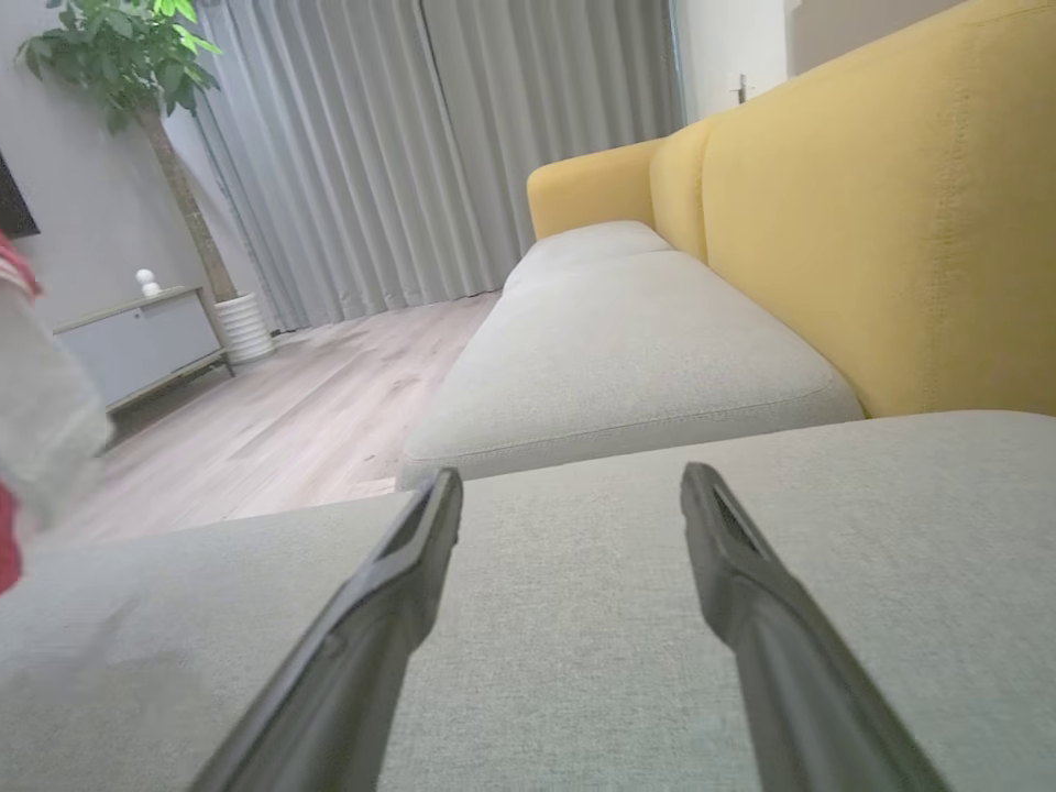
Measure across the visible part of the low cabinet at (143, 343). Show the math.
Physical span ≈ 36.3 cm
Endpoints: (126, 305), (162, 385)
Span in the image = √((162 - 126)² + (385 - 305)²) = 88 px
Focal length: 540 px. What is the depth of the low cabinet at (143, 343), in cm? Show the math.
Depth = focal length · physical span / span in the image = 540 · 36.3 / 88 = 222.8 cm
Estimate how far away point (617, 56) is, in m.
3.122
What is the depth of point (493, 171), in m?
3.390
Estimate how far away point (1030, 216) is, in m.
0.446
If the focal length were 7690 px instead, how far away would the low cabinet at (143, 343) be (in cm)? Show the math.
Depth = focal length · physical span / span in the image = 7690 · 36.3 / 88 = 3172.1 cm
